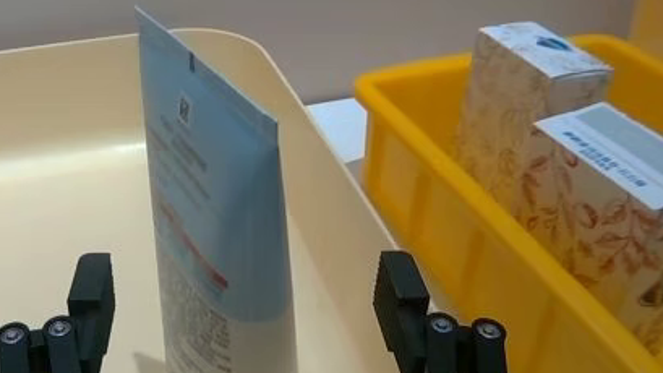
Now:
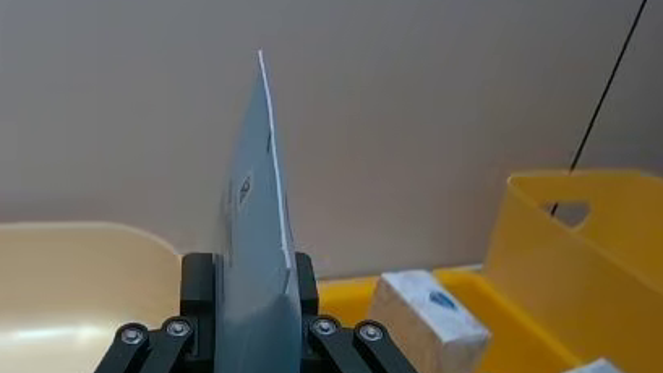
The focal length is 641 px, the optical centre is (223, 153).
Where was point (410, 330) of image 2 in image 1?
[515, 77]
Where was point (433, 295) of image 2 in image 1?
[542, 41]
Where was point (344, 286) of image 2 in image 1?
[445, 59]
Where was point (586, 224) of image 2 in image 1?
out of view
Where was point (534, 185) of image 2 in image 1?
out of view
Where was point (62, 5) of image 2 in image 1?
out of view
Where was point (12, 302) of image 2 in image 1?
[111, 117]
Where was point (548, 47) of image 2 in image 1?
out of view
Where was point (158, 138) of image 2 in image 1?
out of view
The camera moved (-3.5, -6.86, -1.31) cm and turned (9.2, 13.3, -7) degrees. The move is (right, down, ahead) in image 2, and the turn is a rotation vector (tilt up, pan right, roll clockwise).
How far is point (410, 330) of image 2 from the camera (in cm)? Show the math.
Match in image 1: (515, 77)
Lens distortion: small
With the camera's turn undone = (515, 77) rotated by (-9.2, -13.3, 7) degrees = (350, 207)
Parallax in y = 207 - 330 = -123 px
Pixels from centre = 207 - 153 = 54 px
Depth = (focal length * move down - pixels from centre * move ahead) / parallax = (641 * (-6.86) - 54 * (-1.31)) / (-123) = (-4397.26 - (-70.74)) / (-123) = -4326.52 / (-123) = 35.2 cm
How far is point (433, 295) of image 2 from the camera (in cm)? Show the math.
Match in image 1: (542, 41)
Lens distortion: small
With the camera's turn undone = (542, 41) rotated by (-9.2, -13.3, 7) degrees = (375, 177)
Parallax in y = 177 - 295 = -118 px
Pixels from centre = 177 - 153 = 24 px
Depth = (focal length * move down - pixels from centre * move ahead) / parallax = (641 * (-6.86) - 24 * (-1.31)) / (-118) = (-4397.26 - (-31.44)) / (-118) = -4365.82 / (-118) = 37.0 cm
